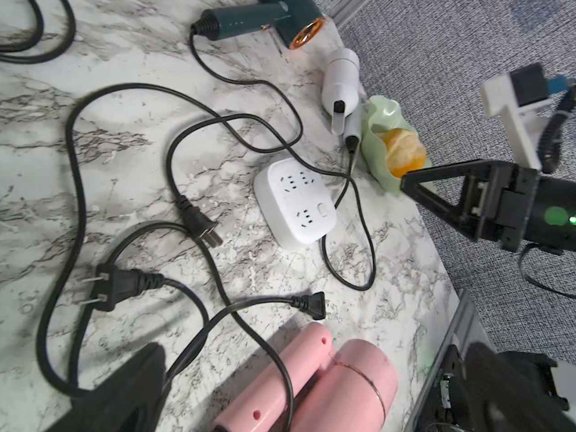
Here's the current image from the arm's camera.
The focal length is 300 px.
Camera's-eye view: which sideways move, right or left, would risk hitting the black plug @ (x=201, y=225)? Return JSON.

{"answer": "left"}

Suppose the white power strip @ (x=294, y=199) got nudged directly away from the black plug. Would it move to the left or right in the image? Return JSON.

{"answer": "right"}

